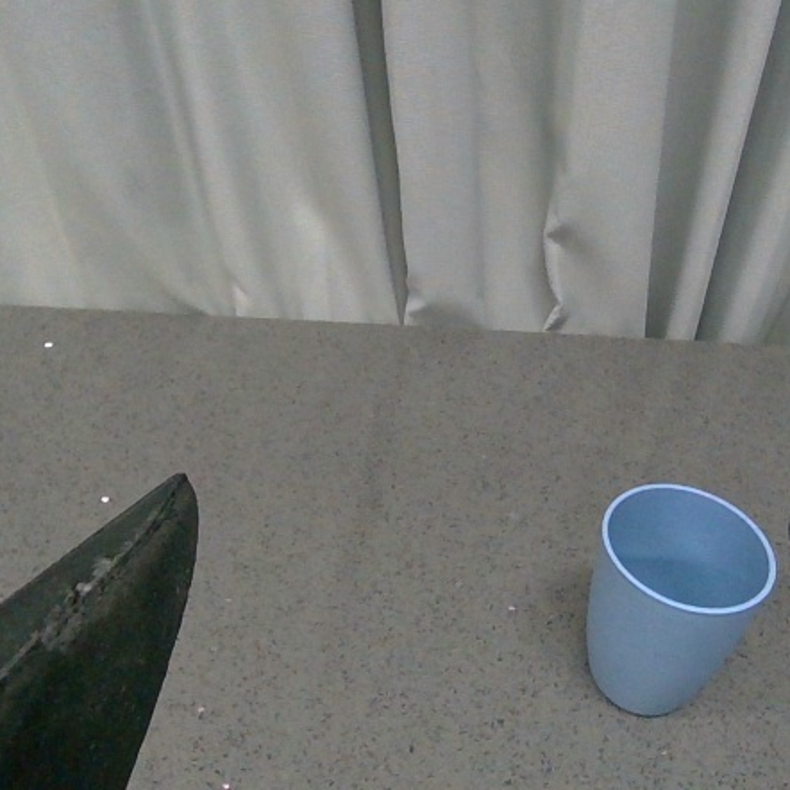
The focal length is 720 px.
the cup vertical alignment error from the tool axis, hand camera:
208 millimetres down
approach-axis distance from the gripper tips to the cup:
192 millimetres
lateral correction for the cup:
right
